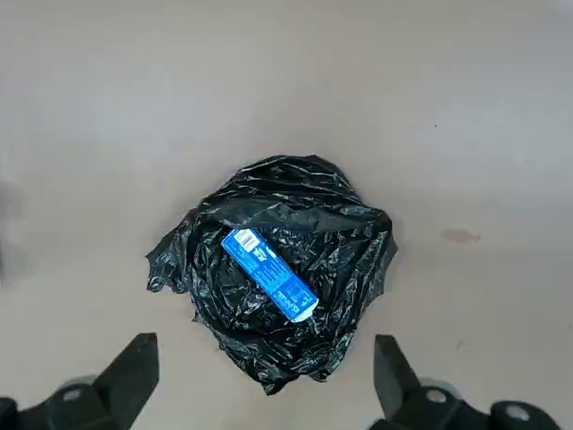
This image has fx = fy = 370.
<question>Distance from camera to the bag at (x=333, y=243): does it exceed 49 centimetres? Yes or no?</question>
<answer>yes</answer>
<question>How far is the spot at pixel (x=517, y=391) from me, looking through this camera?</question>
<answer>0.692 metres</answer>
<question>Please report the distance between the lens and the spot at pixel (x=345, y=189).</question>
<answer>0.589 metres</answer>
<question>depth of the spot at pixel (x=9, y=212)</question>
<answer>0.625 metres</answer>
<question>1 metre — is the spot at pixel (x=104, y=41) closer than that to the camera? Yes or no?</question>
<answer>yes</answer>
